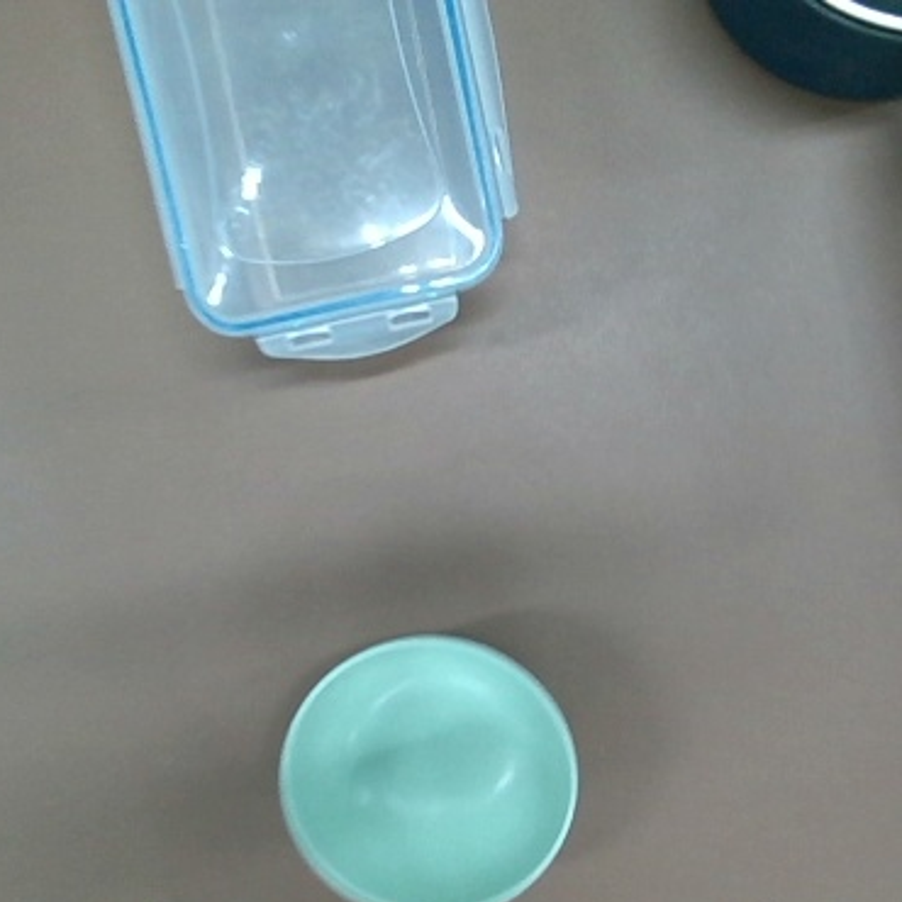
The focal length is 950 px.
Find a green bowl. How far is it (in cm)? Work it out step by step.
Pixel: (430, 766)
Edges: (281, 778), (576, 778)
Span in pixels = 576 - 281 = 295 px
Actual span ≈ 13.9 cm
Distance = focal length · actual span / span in pixels = 950 · 13.9 / 295 = 44.8 cm
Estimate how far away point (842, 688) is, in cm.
46.8
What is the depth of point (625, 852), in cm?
48.4
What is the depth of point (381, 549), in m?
0.460
